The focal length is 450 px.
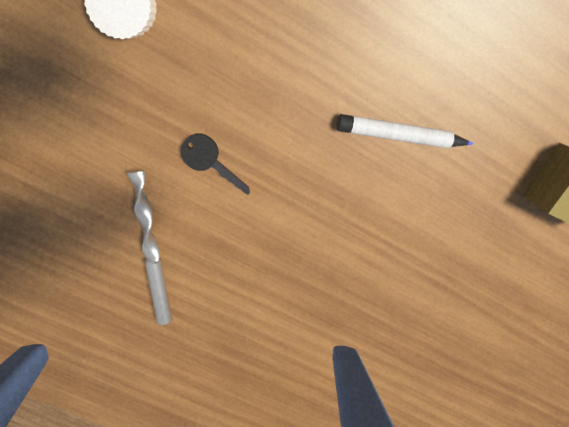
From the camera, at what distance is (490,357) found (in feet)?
1.178

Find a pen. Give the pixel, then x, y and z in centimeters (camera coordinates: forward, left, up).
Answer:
(399, 132), at (27.8, -7.1, 5.0)

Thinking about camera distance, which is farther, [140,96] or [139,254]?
[139,254]

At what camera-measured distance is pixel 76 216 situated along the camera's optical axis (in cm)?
30.9

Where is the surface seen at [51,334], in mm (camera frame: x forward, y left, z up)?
(347, 180, -94)

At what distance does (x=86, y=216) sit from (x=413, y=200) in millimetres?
225

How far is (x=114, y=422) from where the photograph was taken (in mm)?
382

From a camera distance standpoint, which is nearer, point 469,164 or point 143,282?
point 469,164

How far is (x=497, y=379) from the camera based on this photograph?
0.368m

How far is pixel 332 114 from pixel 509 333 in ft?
0.733

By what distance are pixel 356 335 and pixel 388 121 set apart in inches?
6.60

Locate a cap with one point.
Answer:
(122, 16)

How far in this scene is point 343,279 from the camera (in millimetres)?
331

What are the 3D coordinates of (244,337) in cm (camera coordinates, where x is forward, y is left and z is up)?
(34.9, 3.1, -9.6)

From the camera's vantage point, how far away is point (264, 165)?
297 millimetres

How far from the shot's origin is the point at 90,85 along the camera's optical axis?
0.276m

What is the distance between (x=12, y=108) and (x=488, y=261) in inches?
13.26

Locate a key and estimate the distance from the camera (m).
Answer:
(207, 158), 0.291 m

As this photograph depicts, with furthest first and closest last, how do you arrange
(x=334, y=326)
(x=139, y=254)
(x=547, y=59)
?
(x=334, y=326) > (x=139, y=254) > (x=547, y=59)

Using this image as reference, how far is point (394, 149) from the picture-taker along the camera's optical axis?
293 mm
